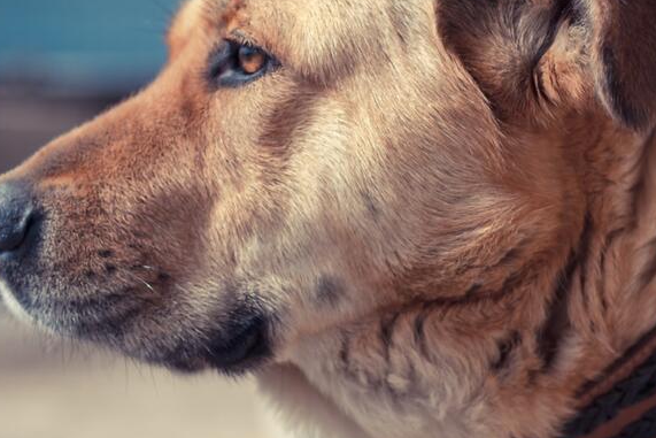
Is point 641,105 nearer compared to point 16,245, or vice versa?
point 641,105

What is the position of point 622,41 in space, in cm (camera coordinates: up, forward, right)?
(24, 142, 39)

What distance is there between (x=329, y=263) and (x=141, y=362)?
0.39 m

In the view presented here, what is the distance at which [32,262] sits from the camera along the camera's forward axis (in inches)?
68.9

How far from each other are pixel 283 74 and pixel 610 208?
59 centimetres

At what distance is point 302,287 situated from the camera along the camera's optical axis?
175 cm

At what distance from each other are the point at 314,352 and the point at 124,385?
17.7 ft

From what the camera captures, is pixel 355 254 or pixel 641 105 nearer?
pixel 641 105

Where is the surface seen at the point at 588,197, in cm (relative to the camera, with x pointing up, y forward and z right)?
(3, 165, 41)

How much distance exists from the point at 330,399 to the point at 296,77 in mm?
580

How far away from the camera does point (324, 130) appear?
1763 millimetres

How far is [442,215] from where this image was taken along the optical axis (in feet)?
5.53

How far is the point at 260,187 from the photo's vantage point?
1.77m

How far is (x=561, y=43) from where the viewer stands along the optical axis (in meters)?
1.60

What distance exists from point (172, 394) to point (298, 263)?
5466 millimetres

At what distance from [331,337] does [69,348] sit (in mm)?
583

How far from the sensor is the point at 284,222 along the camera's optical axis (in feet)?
5.77

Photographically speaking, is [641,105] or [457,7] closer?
[641,105]

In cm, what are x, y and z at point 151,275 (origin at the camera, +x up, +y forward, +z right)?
(-10, 177, -30)

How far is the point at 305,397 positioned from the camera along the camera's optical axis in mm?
1924

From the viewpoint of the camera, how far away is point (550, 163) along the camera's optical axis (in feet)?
5.42
